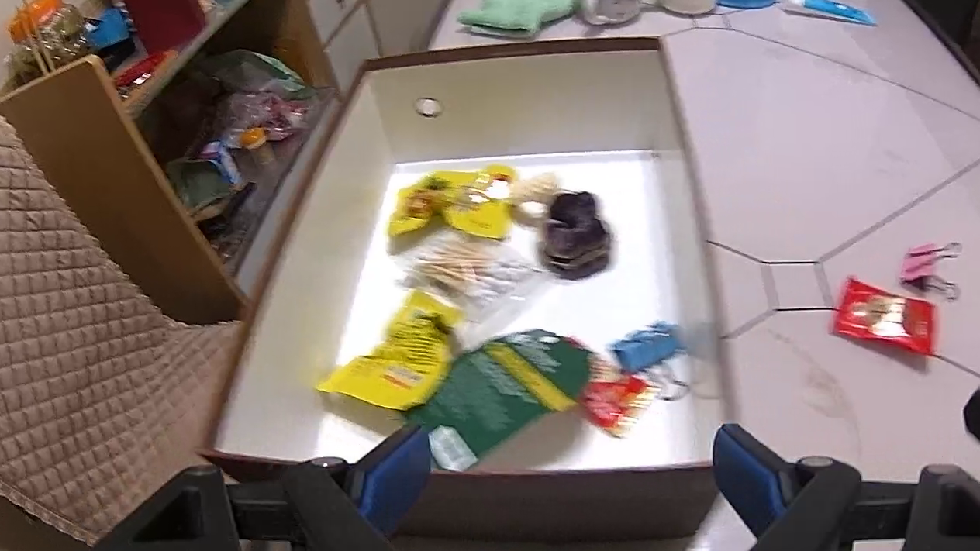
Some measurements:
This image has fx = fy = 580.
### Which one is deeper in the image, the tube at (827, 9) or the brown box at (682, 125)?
The tube

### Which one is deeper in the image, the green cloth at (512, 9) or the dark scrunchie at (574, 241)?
The green cloth

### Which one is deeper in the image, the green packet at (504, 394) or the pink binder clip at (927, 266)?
The pink binder clip

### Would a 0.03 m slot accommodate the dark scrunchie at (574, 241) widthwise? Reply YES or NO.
NO

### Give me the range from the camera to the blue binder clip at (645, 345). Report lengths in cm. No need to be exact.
Approximately 37 cm

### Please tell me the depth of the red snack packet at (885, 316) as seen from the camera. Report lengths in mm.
Approximately 370 mm

